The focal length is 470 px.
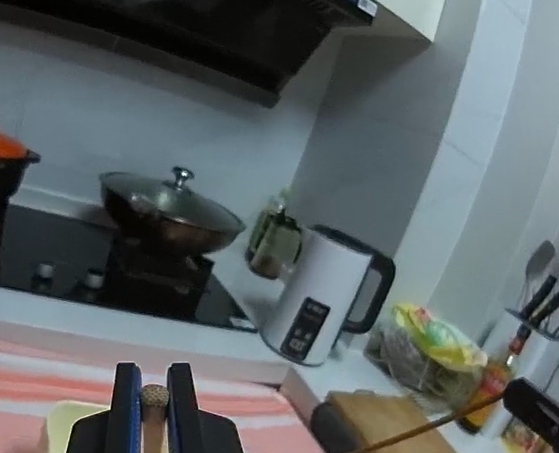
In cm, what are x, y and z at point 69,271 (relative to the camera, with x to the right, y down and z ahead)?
(-39.1, 8.4, 81.0)

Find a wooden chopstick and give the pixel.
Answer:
(154,439)

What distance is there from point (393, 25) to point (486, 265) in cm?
60.1

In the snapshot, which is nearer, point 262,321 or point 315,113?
point 262,321

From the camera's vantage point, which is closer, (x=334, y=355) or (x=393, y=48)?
(x=334, y=355)

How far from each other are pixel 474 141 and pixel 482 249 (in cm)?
24.7

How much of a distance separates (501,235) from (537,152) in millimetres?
214

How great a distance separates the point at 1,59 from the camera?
0.936m

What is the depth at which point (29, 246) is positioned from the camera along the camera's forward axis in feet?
2.715

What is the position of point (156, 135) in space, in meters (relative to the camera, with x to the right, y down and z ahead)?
(-0.318, -0.244, 1.194)

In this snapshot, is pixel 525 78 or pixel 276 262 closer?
pixel 525 78

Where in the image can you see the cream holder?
(67,424)

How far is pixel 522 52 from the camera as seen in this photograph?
3.391 feet

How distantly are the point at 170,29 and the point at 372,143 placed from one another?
1.846 ft

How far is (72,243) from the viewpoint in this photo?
3.083ft

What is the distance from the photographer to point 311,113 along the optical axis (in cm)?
139.5

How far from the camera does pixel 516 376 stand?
2.870ft

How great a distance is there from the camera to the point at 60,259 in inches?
33.13

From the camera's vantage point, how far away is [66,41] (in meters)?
1.001
